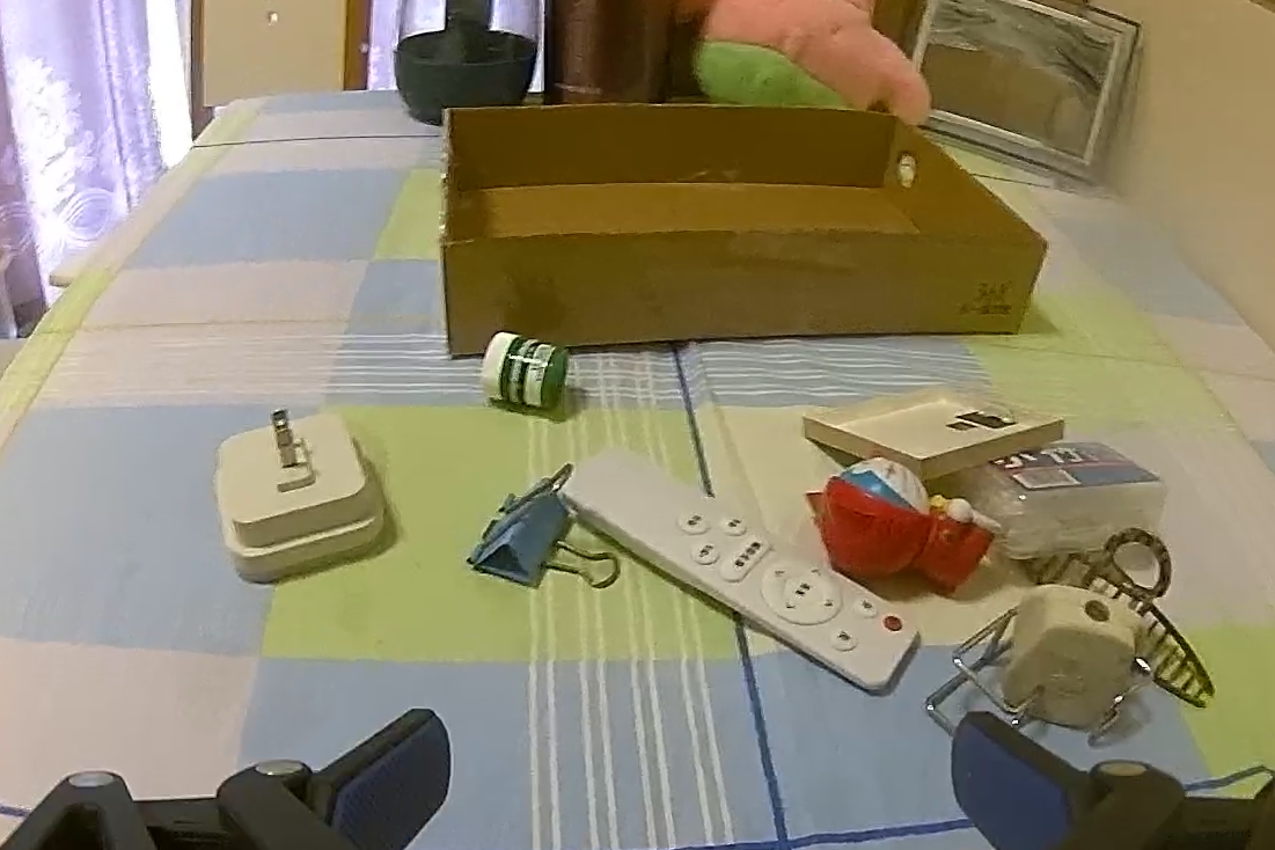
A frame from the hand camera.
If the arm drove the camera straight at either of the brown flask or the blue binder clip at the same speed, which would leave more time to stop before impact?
the brown flask
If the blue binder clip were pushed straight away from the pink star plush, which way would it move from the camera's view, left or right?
left
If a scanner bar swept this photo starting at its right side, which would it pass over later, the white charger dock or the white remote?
the white charger dock
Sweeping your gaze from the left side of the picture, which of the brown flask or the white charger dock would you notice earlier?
the white charger dock
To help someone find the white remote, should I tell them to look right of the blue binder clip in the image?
yes
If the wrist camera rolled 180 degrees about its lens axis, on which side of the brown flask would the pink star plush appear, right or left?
left
